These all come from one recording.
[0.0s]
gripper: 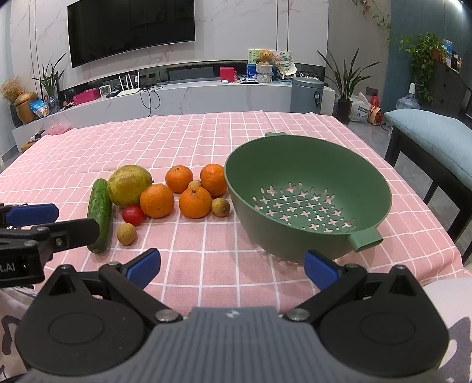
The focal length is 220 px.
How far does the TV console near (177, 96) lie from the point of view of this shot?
about 1.71 m

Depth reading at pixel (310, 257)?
about 0.11 m

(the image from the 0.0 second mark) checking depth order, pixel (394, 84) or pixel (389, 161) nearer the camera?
pixel (389, 161)

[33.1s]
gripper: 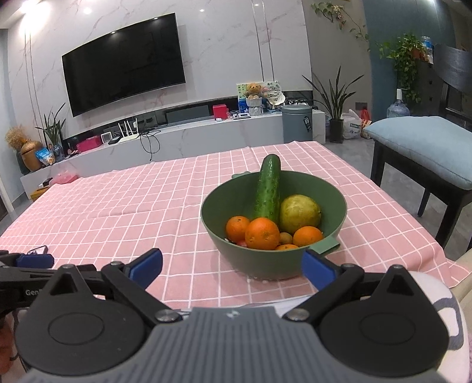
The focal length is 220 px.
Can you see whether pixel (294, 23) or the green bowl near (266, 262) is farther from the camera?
pixel (294, 23)

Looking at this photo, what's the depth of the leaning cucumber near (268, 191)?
about 0.34 m

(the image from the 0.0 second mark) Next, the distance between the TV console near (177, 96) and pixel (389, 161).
about 1.63 m

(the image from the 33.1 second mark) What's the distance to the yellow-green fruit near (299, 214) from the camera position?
about 0.32 m

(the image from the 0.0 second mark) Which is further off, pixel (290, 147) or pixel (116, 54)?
pixel (116, 54)

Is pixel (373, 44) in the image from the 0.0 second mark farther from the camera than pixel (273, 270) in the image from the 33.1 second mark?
yep

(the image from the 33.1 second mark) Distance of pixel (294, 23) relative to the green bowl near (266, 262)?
about 2.34 m

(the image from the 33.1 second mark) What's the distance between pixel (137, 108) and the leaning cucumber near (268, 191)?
about 2.10 m

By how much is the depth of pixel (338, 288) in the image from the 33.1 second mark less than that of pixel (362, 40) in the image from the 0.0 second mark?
1.55 m

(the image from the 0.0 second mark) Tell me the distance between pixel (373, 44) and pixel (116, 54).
about 2.56 m

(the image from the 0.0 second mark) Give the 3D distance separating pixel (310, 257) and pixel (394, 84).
about 2.84 m

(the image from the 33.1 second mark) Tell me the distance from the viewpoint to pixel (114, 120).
about 1.98 m

